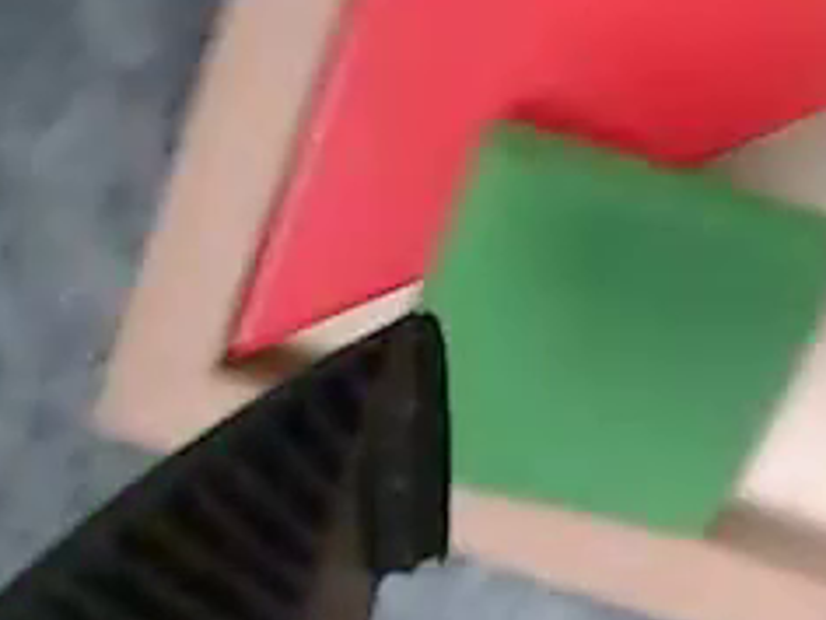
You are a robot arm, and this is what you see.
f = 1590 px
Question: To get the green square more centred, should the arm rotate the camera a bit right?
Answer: yes

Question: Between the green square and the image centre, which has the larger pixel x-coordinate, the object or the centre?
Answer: the object

